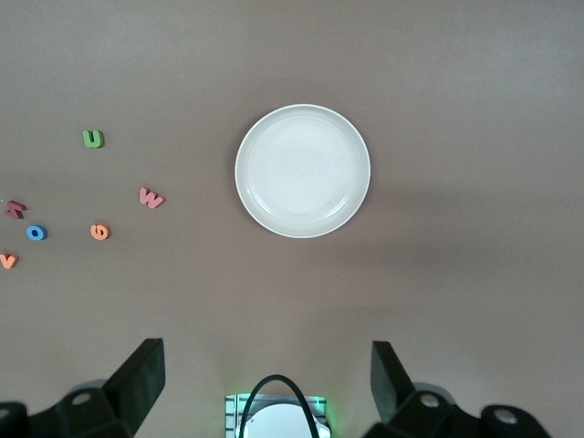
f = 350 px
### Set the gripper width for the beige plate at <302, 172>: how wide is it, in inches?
Best guess: 7.8 inches.

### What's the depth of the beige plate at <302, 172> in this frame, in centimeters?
It's 53.7 centimeters away.

